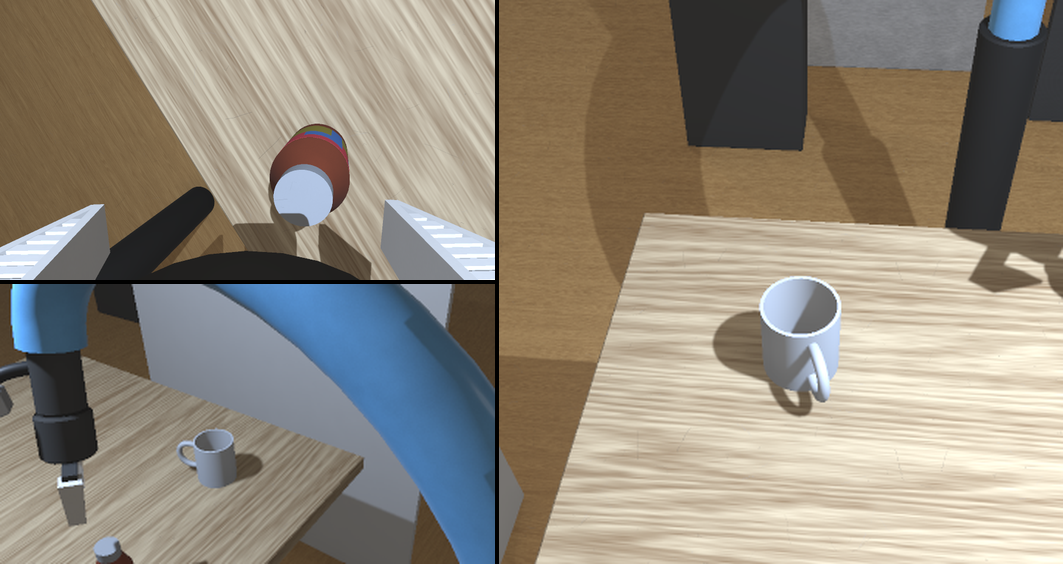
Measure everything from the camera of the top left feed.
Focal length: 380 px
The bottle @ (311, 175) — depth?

0.190 meters

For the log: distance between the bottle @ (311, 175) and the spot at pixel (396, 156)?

0.138 meters

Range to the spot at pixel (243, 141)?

0.326 meters

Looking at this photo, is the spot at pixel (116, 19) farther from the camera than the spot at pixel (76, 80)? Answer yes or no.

No

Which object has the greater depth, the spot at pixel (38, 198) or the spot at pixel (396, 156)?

The spot at pixel (38, 198)

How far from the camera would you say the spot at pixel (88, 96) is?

1.147 meters

